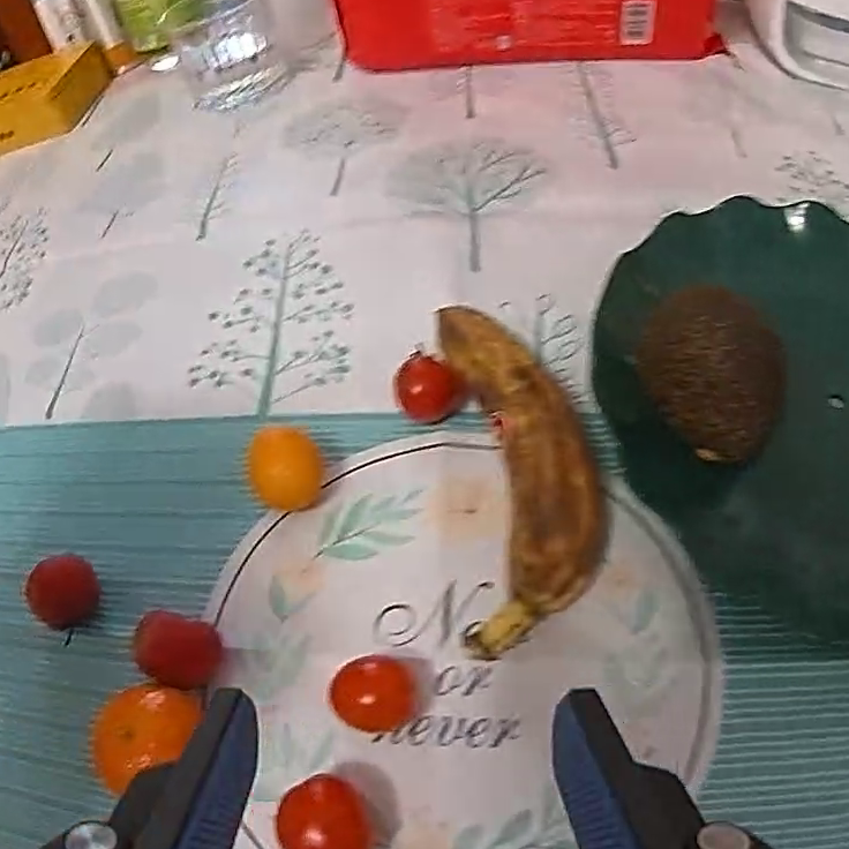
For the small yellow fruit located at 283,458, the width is 0.03 m.
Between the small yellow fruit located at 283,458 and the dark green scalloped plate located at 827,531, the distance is 0.22 m.
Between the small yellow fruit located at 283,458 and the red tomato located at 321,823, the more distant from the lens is the small yellow fruit.
